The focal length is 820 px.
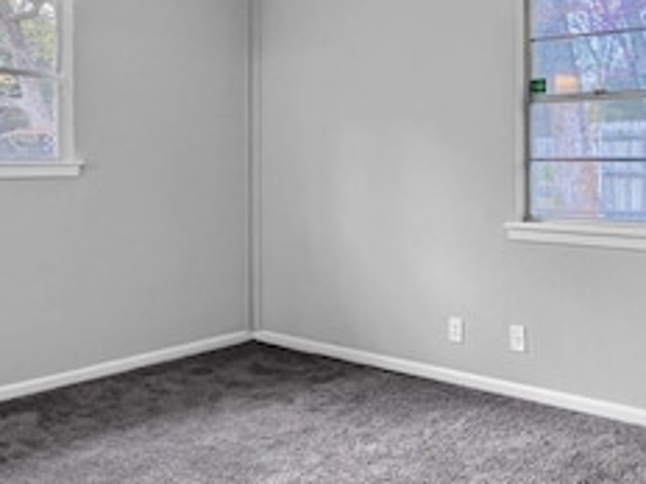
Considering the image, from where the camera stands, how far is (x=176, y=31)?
4819 mm

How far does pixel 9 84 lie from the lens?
13.9 feet

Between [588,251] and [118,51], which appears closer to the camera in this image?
[588,251]

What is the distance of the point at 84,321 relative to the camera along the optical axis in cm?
455

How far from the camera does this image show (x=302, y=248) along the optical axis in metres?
5.08

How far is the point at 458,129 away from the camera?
13.8ft

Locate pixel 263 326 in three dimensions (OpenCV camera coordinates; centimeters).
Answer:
(-36, 52, 538)

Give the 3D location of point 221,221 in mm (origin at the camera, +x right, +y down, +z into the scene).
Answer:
(-610, -149, 5171)

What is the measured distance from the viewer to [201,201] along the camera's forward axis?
5.05m

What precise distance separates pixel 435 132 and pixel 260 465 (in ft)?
6.39

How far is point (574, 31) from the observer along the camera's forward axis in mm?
3798

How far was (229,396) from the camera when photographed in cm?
424

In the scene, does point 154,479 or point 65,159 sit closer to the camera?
point 154,479

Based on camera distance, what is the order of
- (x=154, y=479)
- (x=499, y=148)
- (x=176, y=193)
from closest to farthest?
(x=154, y=479) < (x=499, y=148) < (x=176, y=193)

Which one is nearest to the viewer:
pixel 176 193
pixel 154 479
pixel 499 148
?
pixel 154 479

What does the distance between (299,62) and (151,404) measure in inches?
85.0

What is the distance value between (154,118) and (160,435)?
1888 mm

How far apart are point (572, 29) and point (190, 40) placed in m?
2.27

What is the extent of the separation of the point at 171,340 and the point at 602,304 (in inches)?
98.5

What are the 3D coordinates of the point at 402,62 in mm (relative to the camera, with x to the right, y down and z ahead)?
(447, -998, 4431)

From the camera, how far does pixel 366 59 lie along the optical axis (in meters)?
4.60

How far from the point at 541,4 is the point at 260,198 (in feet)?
7.22
